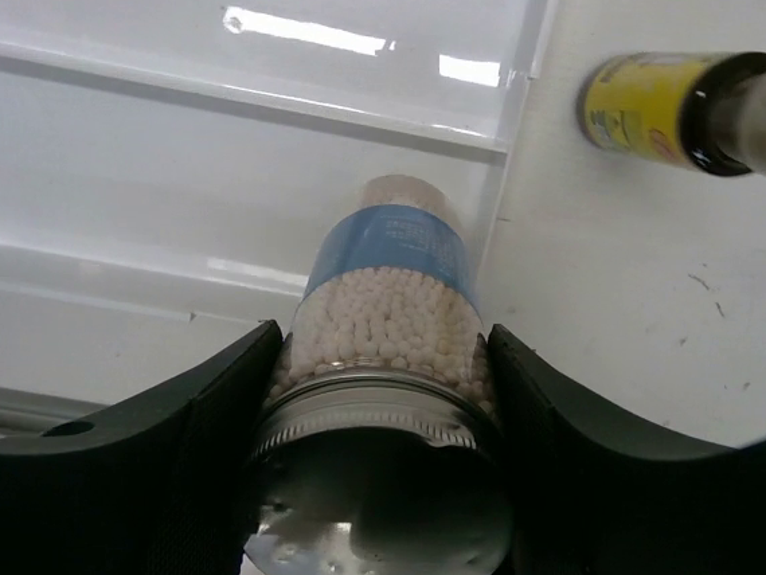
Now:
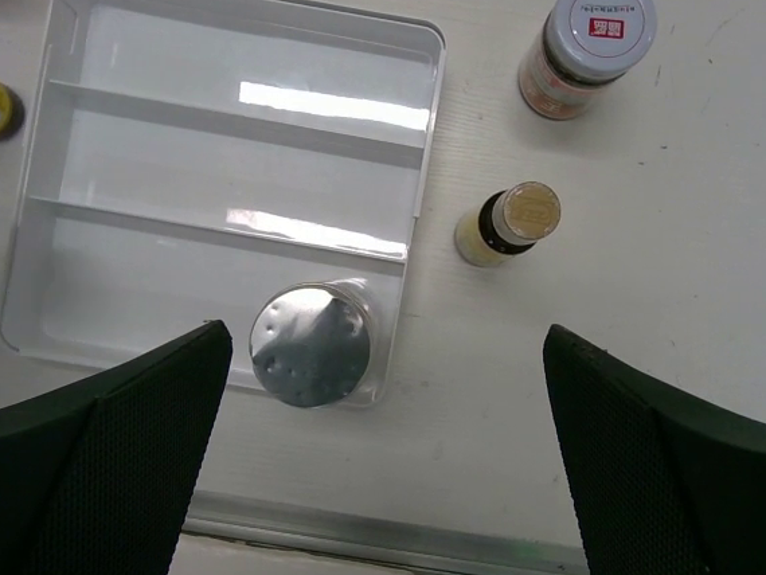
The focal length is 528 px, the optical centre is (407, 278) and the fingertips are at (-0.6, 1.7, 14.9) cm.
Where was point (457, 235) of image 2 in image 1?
[590, 104]
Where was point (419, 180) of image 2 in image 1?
[541, 18]
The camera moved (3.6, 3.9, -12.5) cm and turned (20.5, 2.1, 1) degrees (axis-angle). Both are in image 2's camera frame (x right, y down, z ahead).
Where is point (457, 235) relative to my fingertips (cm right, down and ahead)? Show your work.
Same point in image 1: (590, 104)
Lens distortion: small
Corrected for the turn = (590, 104) rotated by (-20.5, -2.1, -1) degrees = (559, 297)
Shift in x = 559 - 457 = 102 px
Pixels from centre = 559 - 407 = 152 px
Depth = (focal length * move right - pixels from centre * move ahead) / shift = (528 * 3.6 - 152 * (-12.5)) / 102 = (1900.8 - (-1900)) / 102 = 3800.8 / 102 = 37.3 cm
Right of the camera = (x - centre x) * depth / focal length = (457 - 407) * 37.3 / 528 = 3.5 cm
Down from the camera = (y - centre y) * depth / focal length = (235 - 278) * 37.3 / 528 = -3.0 cm
From the fingertips = (right, down, depth) - fingertips = (3.5, -3.0, 37.3) - (-0.6, 1.7, 14.9) = (4.1, -4.7, 22.4) cm
Between the fingers? no
